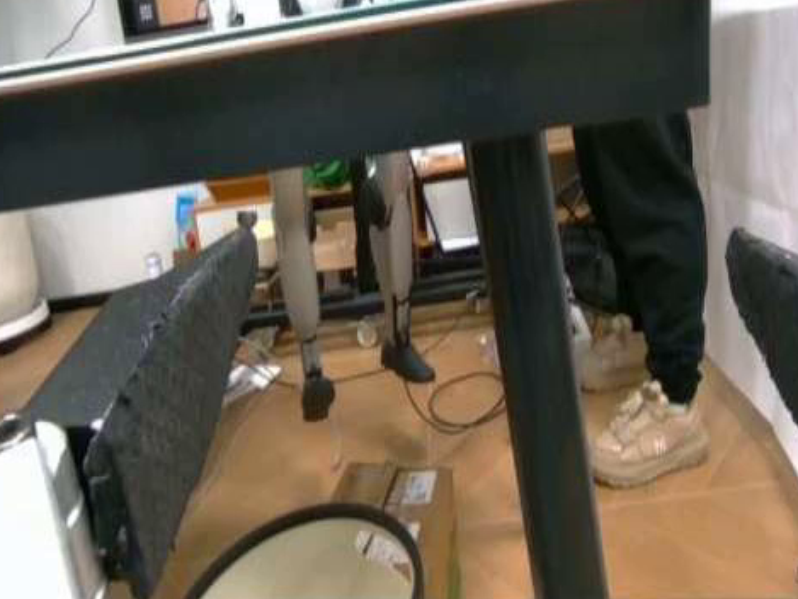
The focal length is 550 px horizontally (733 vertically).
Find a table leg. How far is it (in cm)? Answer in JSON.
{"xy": [509, 171], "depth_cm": 30.8}
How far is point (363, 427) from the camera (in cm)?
156.5
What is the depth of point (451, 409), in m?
1.593
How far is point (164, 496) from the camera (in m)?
0.080
